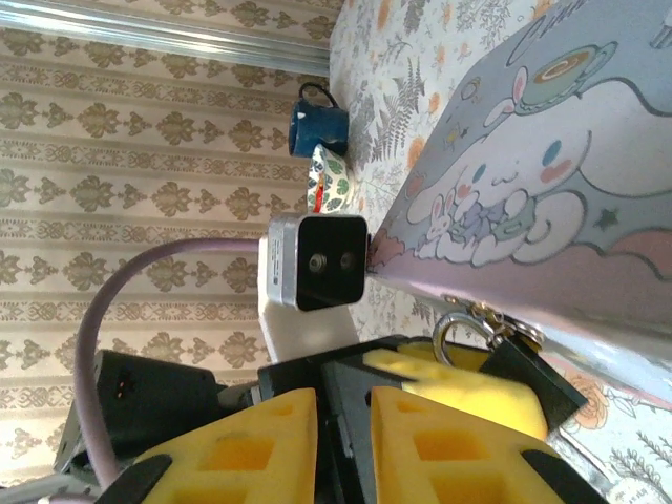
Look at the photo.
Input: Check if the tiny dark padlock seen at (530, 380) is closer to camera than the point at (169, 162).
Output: Yes.
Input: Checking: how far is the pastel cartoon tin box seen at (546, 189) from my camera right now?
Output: About 11cm.
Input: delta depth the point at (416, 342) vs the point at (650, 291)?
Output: About 10cm.
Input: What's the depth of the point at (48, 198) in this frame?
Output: About 72cm.
